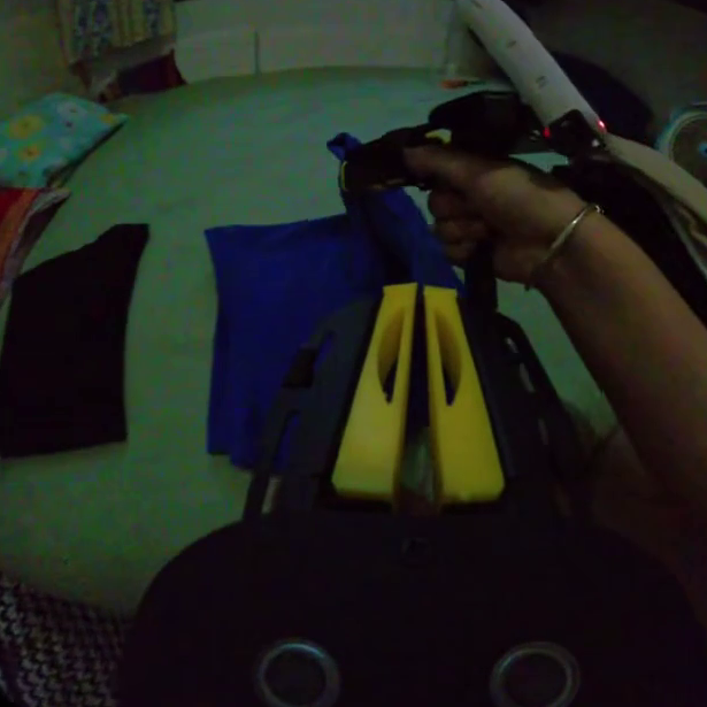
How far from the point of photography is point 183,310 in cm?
58.3

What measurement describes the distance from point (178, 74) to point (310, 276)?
2462 millimetres

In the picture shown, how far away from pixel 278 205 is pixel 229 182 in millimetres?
221

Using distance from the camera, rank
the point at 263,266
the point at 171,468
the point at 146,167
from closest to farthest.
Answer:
the point at 171,468
the point at 263,266
the point at 146,167

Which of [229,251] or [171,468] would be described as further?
[229,251]

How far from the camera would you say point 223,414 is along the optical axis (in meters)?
0.486

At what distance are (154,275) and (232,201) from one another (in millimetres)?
285

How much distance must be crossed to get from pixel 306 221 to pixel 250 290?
21.4cm

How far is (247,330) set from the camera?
562mm

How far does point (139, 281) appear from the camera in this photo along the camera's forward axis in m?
0.626

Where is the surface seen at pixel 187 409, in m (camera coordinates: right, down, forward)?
(-0.267, 0.094, 0.492)

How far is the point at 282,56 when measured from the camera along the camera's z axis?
172.4 centimetres

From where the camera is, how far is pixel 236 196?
0.780 m

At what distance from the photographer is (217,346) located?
1.771ft

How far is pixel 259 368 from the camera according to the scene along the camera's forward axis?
523 mm

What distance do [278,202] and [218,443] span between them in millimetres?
583

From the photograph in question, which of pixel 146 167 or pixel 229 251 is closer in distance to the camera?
pixel 229 251

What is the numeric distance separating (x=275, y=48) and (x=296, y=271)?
7.590 feet

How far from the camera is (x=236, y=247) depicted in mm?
654

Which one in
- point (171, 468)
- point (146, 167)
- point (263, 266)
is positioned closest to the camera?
point (171, 468)

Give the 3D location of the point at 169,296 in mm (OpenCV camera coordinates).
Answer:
(-378, -103, 604)

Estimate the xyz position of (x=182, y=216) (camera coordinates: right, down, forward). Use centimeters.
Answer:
(-46.1, -33.1, 74.1)
